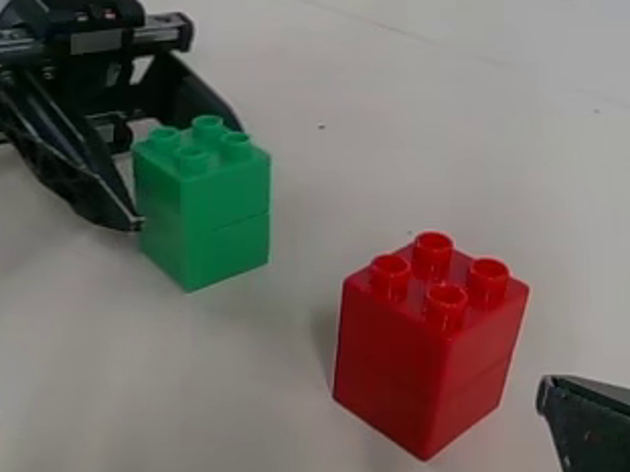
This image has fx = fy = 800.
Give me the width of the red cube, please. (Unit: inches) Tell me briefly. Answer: Edge to edge, the red cube spans 1.6 in.
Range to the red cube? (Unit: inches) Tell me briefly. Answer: From the viewpoint of this photo, the red cube is 6.8 in away.
